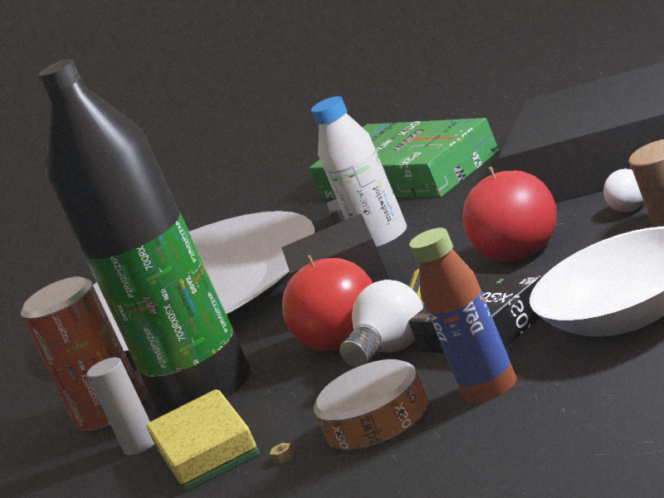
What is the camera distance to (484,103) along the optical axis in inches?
97.50

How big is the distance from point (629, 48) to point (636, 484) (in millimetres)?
900

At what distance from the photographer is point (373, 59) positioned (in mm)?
2767

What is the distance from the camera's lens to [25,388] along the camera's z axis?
2248mm

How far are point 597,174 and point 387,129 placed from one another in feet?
1.08

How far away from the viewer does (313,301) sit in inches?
78.85

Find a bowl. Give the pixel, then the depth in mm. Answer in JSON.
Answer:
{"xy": [606, 286], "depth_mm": 1924}

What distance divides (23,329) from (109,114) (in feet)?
1.56

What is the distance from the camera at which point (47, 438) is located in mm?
2117

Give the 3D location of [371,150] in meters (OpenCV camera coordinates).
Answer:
(0.036, -0.090, 2.208)

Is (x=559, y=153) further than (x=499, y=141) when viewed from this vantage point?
No

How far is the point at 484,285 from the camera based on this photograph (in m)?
1.97

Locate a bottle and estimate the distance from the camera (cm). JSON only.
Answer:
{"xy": [356, 172], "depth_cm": 220.1}

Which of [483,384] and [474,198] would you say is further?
[474,198]

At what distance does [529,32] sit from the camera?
103.61 inches

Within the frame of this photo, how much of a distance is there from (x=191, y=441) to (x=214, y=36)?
128.9 centimetres

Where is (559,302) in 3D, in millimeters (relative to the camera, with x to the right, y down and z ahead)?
(179, 42, 1908)

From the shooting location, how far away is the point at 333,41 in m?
2.90

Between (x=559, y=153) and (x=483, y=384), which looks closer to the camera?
(x=483, y=384)
